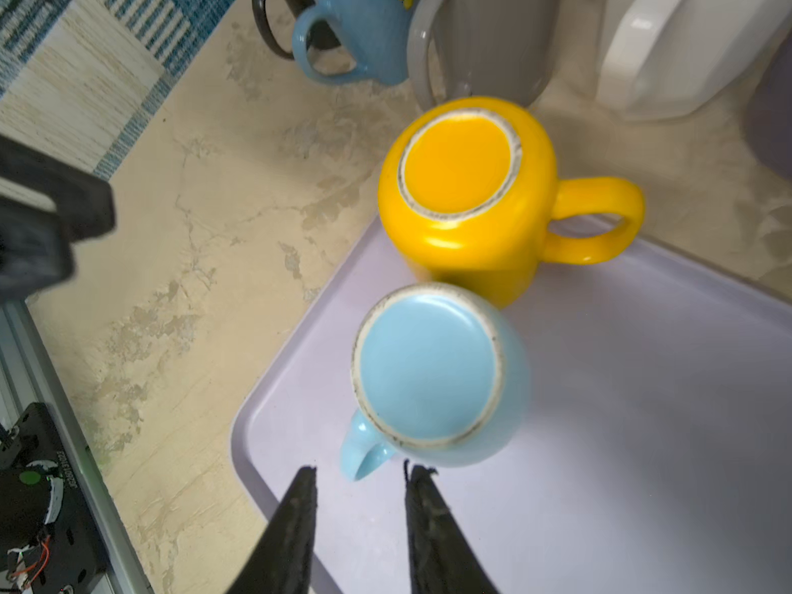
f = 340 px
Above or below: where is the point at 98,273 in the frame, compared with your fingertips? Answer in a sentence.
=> In the frame, the point at 98,273 is above the fingertips.
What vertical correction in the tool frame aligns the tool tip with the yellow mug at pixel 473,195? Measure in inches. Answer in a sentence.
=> The up/down offset of the yellow mug at pixel 473,195 from the tool axis, in the gripper frame, is 2.3 in up.
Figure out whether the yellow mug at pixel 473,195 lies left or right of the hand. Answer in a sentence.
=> To center on the yellow mug at pixel 473,195, the arm must translate right.
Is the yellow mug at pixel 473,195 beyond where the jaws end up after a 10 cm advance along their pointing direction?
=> No.
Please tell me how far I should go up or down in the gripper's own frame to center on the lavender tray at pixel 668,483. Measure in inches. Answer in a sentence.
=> For the arm to point straight at the lavender tray at pixel 668,483, its up/down shift in the end effector's frame is 2.6 in down.
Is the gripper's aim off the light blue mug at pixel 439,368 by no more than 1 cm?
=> No.
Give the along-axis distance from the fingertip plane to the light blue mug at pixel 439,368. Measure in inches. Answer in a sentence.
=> The light blue mug at pixel 439,368 lies ahead of the gripper tips, along the gripper axis, by 1.5 in.
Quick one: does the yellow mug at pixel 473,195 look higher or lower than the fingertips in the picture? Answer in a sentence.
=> The yellow mug at pixel 473,195 is higher in the picture.
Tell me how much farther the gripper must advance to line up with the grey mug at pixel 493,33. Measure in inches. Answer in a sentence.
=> In the pointing direction, the distance still to close between the jaws and the grey mug at pixel 493,33 is 6.9 in.
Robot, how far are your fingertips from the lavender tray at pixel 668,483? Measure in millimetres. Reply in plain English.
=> Straight-line range from the fingertips to the lavender tray at pixel 668,483: 173 mm.
